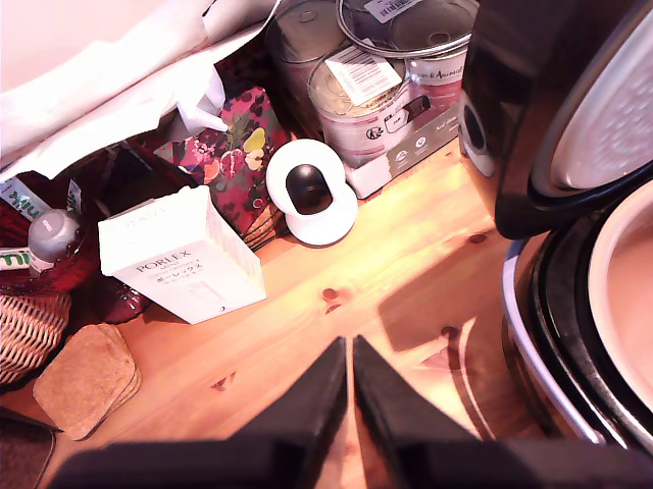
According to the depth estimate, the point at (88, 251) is 44cm from the camera.
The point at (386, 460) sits 8cm from the camera.
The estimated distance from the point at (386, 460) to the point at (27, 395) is 56cm.
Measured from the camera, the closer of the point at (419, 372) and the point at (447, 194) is the point at (419, 372).
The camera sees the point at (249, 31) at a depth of 40cm.
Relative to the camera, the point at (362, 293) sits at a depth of 48cm.
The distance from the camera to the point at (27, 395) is 51cm.
